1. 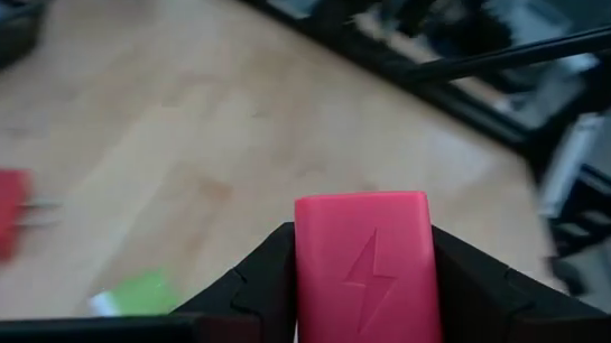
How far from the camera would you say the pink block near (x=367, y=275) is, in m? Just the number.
0.077
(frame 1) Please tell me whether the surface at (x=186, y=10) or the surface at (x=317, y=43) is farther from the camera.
surface at (x=317, y=43)
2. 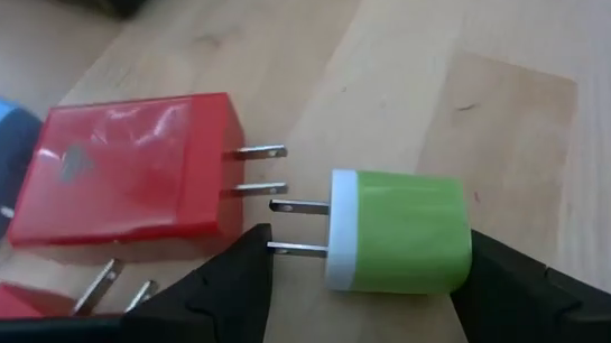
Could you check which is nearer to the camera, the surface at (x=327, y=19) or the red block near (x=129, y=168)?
red block near (x=129, y=168)
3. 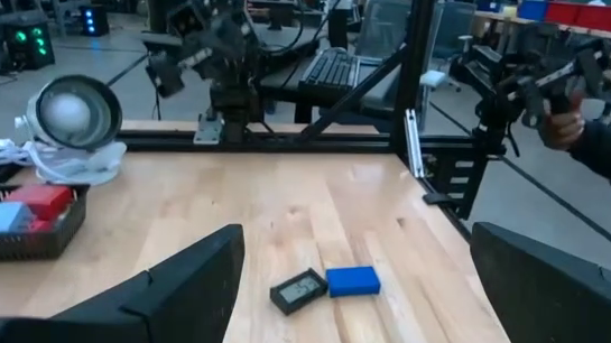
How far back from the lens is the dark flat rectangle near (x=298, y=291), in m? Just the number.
0.419
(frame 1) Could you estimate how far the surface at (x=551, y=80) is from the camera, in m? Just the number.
0.566
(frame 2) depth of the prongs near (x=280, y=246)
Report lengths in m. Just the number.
0.100
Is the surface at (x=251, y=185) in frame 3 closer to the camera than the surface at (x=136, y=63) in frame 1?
No.
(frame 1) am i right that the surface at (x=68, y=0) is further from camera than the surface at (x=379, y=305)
Yes.
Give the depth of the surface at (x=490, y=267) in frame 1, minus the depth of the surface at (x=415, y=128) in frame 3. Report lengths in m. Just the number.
-0.683
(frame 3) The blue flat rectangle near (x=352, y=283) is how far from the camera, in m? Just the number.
0.433
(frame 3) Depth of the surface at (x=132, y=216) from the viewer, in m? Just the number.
0.547
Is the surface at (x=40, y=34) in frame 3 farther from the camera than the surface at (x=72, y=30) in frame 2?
Yes.
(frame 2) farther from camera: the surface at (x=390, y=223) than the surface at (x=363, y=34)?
No.
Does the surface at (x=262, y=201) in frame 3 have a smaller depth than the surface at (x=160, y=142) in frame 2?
No.
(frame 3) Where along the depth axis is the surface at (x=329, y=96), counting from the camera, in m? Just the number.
0.954
